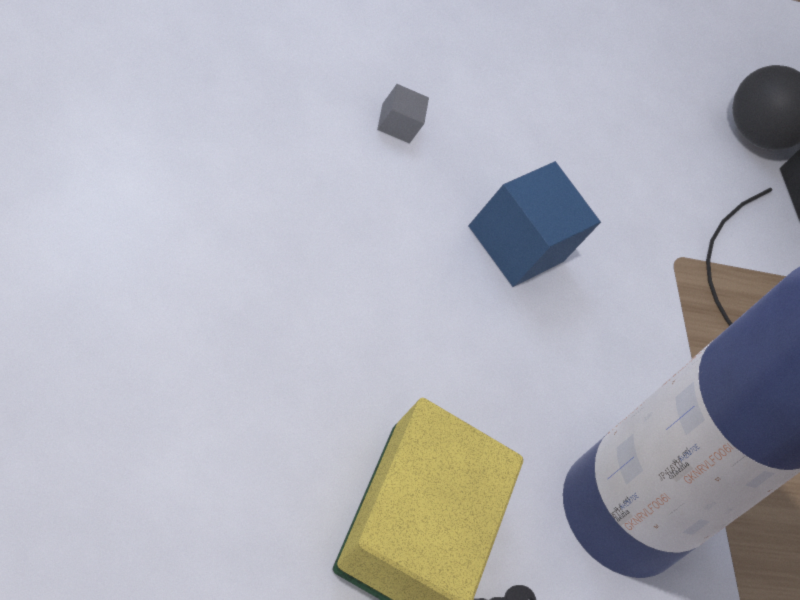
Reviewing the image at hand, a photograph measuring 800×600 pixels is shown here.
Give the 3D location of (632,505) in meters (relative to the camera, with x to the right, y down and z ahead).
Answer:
(0.137, 0.121, 1.080)

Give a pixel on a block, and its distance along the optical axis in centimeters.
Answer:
(534,223), 117.5 centimeters

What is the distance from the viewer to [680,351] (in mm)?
1246

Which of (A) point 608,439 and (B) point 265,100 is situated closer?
(A) point 608,439

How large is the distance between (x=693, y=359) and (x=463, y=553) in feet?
0.56

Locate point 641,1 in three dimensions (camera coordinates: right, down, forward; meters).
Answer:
(0.187, -0.232, 1.421)

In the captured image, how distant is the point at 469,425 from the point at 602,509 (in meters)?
0.10

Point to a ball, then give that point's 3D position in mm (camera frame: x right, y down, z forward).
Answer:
[769, 107], at (271, -141, 1344)

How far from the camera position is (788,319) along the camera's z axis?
95.7cm

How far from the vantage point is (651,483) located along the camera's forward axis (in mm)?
1061

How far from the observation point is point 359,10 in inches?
50.45

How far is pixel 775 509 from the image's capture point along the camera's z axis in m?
1.21

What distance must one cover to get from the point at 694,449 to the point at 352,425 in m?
0.21

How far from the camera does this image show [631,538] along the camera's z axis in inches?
43.14

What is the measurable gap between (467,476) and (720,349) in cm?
16.6

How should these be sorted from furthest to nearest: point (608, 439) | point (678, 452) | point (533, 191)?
point (533, 191) → point (608, 439) → point (678, 452)

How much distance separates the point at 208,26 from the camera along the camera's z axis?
1.21 m

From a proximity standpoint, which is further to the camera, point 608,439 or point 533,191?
point 533,191

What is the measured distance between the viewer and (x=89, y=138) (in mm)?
1122
